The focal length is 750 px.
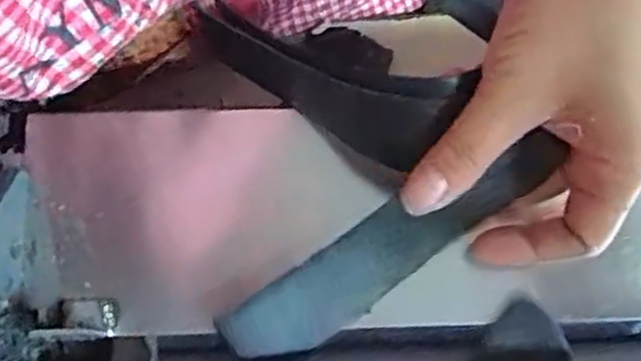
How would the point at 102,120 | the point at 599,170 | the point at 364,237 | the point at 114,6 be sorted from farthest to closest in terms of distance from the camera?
the point at 102,120, the point at 364,237, the point at 599,170, the point at 114,6

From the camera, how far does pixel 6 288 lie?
30.5 cm

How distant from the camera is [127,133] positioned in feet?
1.246

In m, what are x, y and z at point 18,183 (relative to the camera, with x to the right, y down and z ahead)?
(-0.128, 0.001, 0.320)

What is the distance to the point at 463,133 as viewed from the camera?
280 mm

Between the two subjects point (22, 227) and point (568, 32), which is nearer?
point (568, 32)

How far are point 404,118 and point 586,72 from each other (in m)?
0.071

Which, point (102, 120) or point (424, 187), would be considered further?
point (102, 120)

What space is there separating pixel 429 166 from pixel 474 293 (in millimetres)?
73

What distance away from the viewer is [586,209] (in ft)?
0.939

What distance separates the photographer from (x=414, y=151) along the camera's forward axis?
0.296m

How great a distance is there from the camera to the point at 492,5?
56.1 cm

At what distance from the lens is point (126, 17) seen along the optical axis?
0.250 meters

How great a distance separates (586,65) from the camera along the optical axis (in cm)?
25.9

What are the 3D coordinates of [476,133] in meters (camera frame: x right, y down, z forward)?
(0.058, -0.018, 0.278)

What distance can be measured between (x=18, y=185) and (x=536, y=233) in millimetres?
218

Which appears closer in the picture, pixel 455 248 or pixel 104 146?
pixel 455 248

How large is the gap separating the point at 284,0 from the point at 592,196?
0.226m

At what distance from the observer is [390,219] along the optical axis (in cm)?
31.6

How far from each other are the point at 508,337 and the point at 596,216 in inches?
2.62

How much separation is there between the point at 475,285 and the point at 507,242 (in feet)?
0.101

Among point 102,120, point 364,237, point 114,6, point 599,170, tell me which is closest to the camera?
point 114,6

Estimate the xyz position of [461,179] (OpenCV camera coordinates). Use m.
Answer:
(0.054, 0.000, 0.284)
